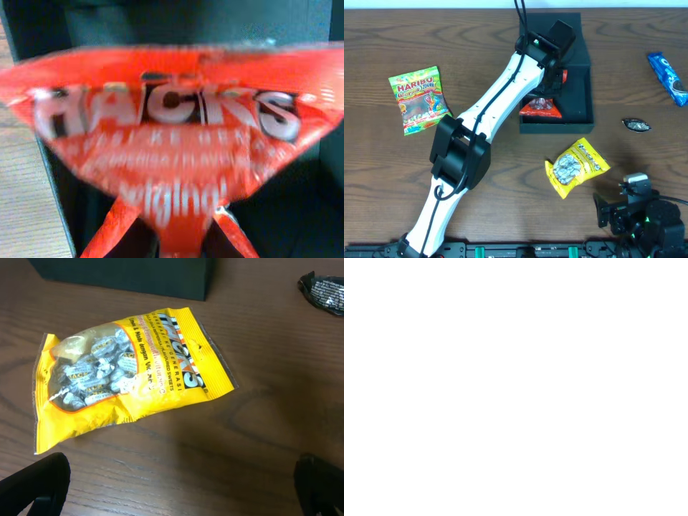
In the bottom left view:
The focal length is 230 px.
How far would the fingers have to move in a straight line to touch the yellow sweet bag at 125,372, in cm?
about 11.4 cm
